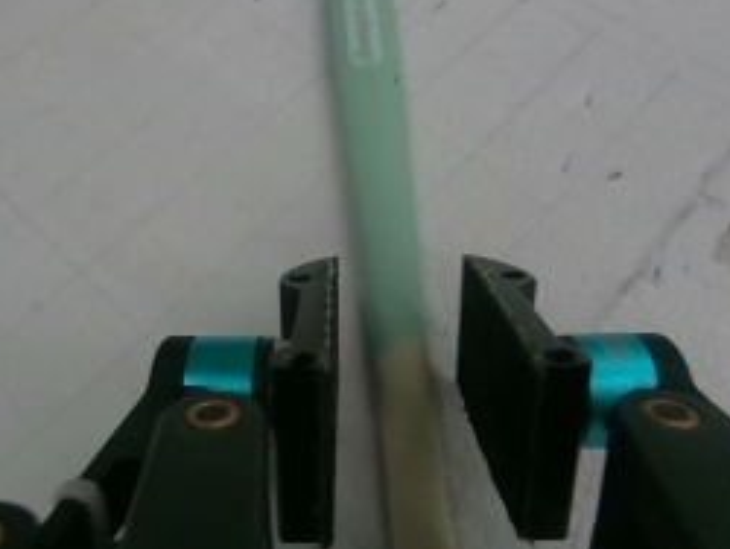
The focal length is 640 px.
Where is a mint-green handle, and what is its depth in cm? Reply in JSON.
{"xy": [363, 45], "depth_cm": 14.2}
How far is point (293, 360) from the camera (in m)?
0.072
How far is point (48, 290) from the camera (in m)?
0.119
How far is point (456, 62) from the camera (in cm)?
14.2
